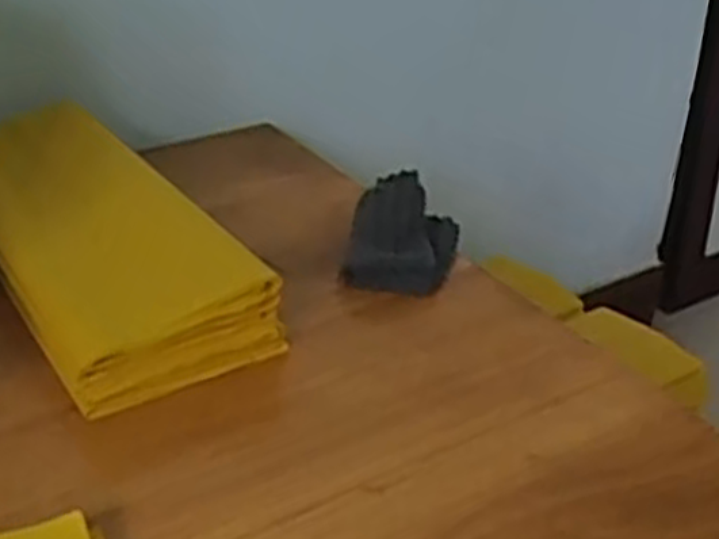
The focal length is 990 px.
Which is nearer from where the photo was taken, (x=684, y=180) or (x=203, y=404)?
(x=203, y=404)

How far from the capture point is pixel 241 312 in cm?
55.4

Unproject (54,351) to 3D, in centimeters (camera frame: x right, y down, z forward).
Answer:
(-17.2, 4.6, 55.5)

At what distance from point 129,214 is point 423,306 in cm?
19.2

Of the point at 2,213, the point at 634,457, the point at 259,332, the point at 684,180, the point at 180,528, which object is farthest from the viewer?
the point at 684,180

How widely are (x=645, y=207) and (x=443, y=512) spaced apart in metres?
1.00

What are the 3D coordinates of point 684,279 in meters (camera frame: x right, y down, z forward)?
(0.477, 0.015, 1.475)

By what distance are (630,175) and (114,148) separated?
0.85 meters

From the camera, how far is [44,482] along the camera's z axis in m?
0.49

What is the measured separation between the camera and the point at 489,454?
510 mm

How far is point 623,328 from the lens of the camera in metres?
0.95

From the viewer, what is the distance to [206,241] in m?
0.58

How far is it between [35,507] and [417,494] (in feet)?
0.61

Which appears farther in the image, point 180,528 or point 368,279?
point 368,279

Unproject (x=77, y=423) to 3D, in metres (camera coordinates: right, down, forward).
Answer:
(-0.151, 0.083, 0.530)

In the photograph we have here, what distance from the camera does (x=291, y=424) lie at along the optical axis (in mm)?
535

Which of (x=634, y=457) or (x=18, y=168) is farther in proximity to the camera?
(x=18, y=168)

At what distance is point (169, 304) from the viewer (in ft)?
1.78

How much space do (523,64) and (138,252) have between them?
2.623ft

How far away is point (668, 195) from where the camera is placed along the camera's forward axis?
1.38m

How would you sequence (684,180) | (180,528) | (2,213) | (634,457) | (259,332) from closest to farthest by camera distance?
(180,528)
(634,457)
(259,332)
(2,213)
(684,180)

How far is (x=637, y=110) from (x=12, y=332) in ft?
2.96

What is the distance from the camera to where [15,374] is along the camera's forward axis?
0.57 metres
